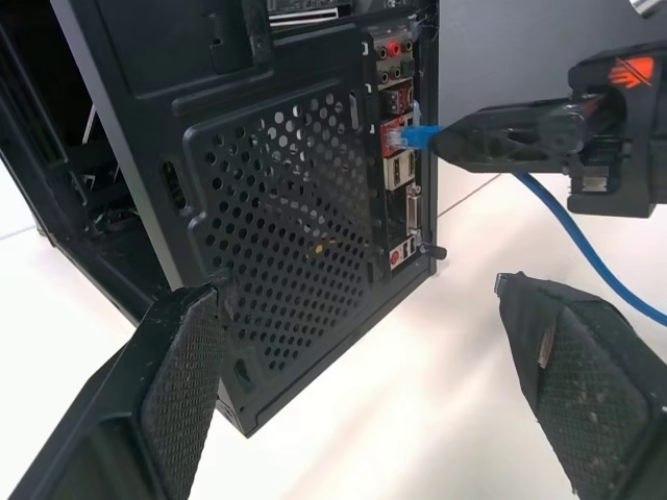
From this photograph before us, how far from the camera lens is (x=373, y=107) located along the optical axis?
0.222 m

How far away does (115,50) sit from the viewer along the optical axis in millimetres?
133

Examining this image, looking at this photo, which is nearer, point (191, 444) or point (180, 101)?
point (191, 444)

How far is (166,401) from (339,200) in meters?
0.172

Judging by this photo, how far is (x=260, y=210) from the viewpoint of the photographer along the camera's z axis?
0.624 feet

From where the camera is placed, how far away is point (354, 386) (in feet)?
0.813

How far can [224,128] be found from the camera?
0.546 feet

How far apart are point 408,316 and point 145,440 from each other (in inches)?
9.72

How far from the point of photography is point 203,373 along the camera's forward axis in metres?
0.081

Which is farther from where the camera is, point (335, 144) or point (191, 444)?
point (335, 144)

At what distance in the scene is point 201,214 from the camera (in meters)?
0.171

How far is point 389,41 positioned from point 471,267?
0.186m

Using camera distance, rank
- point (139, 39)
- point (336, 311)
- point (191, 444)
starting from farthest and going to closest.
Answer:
point (336, 311) → point (139, 39) → point (191, 444)

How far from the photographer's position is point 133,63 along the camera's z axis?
0.138 meters

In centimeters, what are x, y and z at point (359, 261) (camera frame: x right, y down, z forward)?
(1.5, 0.7, 25.2)

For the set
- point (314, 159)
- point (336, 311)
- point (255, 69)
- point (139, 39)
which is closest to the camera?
point (139, 39)

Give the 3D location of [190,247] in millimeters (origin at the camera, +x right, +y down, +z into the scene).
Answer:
(-60, -2, 171)

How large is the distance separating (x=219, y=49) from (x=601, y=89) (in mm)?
143

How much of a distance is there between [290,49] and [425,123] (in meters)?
0.114

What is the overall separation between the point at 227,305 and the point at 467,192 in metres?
0.373

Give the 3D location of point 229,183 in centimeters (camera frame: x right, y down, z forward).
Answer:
(-4.5, -2.9, 17.6)

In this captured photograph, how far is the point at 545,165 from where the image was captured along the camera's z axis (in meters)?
0.169

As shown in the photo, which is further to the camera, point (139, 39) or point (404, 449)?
point (404, 449)
